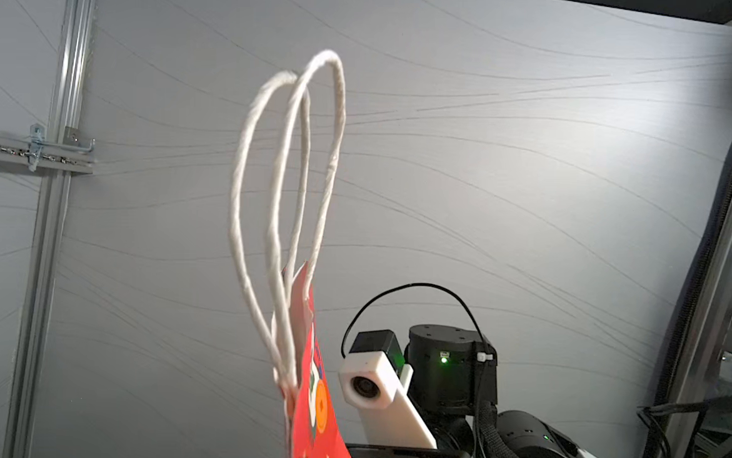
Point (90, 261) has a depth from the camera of 67.7 cm.
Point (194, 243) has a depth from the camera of 67.9 cm.
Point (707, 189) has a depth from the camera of 68.6 cm.
